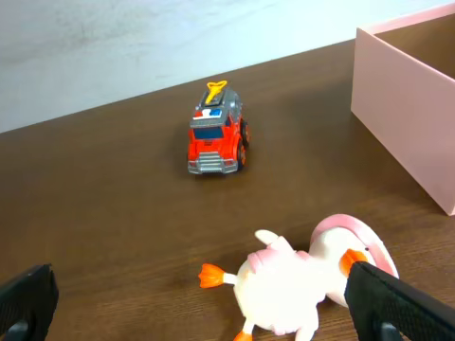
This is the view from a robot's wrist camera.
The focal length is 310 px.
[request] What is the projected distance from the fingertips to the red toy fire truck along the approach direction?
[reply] 23.6 cm
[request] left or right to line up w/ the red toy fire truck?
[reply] Right
